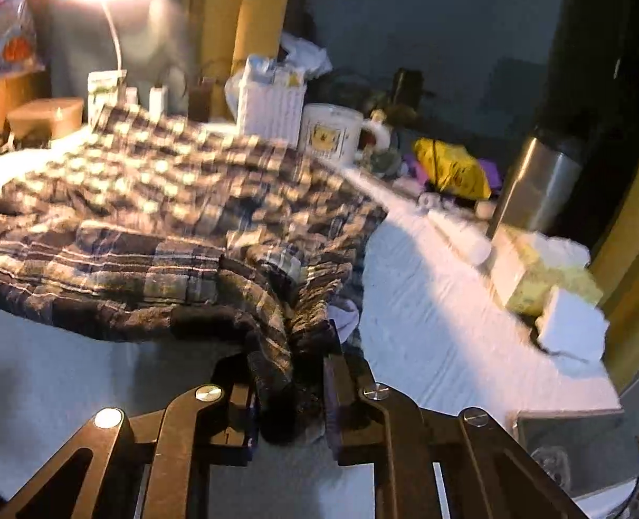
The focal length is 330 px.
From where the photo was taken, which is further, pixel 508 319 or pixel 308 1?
pixel 308 1

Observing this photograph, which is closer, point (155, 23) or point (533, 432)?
point (533, 432)

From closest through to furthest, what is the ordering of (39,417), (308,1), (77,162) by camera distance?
(39,417) → (77,162) → (308,1)

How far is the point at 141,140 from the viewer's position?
0.427m

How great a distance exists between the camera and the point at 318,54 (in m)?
0.484

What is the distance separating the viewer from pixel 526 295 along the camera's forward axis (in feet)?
0.851

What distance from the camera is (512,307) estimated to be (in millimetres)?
270

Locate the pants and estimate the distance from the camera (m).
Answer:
(168,209), 0.303 m

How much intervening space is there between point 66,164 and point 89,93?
0.165 m

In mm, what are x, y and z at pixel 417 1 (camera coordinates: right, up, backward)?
(216, 528, -498)

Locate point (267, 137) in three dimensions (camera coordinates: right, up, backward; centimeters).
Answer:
(-7.6, 18.0, -45.8)

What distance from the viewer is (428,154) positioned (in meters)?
0.472

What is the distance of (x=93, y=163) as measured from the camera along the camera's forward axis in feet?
1.204

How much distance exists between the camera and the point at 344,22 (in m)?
0.510

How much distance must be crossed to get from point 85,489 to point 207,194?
12.72 inches

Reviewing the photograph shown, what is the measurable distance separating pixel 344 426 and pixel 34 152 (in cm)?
60.7

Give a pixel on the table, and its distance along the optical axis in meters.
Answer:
(442,325), 0.253 meters

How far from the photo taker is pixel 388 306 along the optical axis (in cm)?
26.3

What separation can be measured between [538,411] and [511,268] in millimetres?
138
